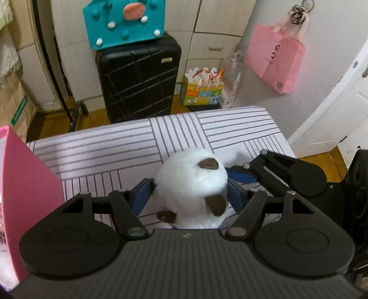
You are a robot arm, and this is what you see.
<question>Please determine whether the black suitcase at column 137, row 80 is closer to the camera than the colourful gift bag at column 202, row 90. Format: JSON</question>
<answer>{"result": true}</answer>
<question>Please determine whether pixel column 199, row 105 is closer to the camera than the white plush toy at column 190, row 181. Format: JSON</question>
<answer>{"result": false}</answer>
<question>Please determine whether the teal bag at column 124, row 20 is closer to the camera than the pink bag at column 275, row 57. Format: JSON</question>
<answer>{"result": true}</answer>
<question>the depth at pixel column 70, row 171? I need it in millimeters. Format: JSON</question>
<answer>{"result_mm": 176}</answer>
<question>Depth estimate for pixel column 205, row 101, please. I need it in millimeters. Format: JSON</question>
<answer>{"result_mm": 1143}</answer>
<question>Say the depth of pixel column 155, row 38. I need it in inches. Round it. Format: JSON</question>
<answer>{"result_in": 24}</answer>
